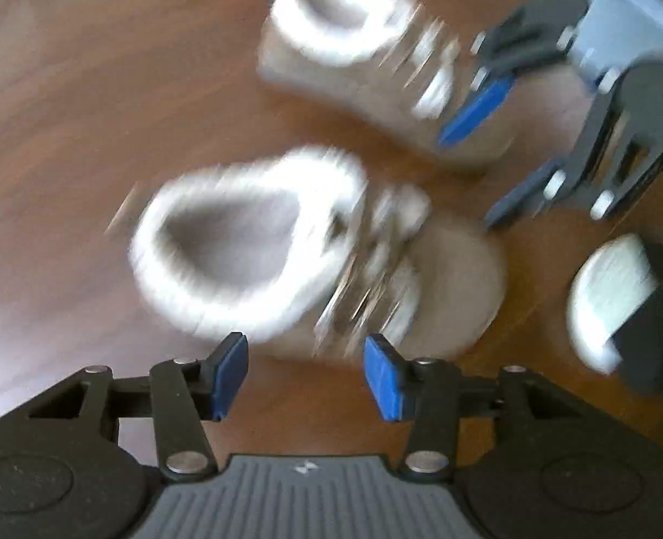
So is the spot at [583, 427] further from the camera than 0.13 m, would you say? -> no
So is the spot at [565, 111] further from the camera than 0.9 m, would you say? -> no
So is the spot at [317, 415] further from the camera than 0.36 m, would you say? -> no
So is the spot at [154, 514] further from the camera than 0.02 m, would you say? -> yes
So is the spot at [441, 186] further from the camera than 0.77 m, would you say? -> no
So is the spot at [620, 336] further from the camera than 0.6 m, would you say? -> no
